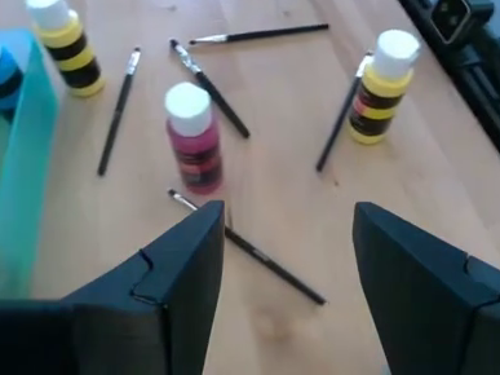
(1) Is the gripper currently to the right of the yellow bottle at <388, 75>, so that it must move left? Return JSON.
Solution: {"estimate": false}
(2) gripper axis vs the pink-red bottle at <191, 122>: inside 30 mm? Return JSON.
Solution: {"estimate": false}
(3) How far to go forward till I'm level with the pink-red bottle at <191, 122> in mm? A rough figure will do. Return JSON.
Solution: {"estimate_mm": 144}
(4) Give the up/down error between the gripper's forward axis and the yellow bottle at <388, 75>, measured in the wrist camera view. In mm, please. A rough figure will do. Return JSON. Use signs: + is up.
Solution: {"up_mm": 3}
